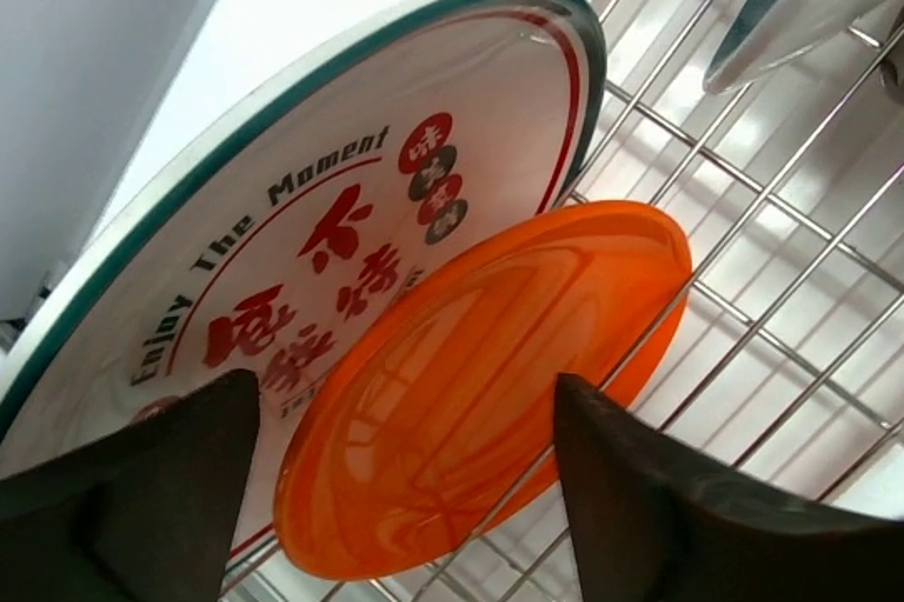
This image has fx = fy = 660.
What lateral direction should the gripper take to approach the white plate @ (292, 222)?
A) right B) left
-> B
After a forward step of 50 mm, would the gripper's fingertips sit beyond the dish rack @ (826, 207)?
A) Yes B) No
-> B
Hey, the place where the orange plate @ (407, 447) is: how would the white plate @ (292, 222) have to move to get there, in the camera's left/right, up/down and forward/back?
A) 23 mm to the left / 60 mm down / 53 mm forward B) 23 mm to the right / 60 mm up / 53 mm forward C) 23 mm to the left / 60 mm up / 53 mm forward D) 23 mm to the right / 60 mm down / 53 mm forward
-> D
